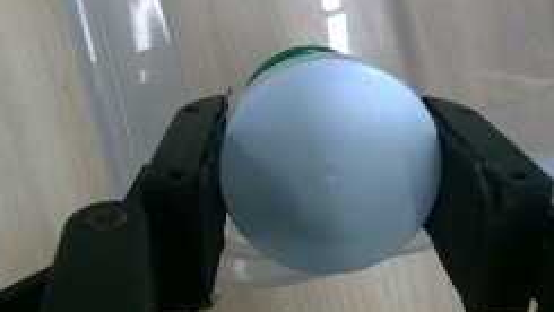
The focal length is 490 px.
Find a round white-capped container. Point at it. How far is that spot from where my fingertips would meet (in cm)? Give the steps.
Where the fingertips would meet: at (318, 132), depth ≈ 11.2 cm
Round white-capped container: at (326, 177), depth ≈ 8.7 cm
Forward = object depth − fingertip depth = 8.7 − 11.2 = -2.5 cm
Right of the fingertips ≈ -0.1 cm
Down from the fingertips ≈ 0.7 cm
Total distance = √(forward² + right² + down²) = √((-2.5)² + (-0.1)² + 0.7²) = 2.6 cm
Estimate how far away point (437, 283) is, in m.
0.224
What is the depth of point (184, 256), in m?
0.075
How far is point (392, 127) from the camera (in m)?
0.087
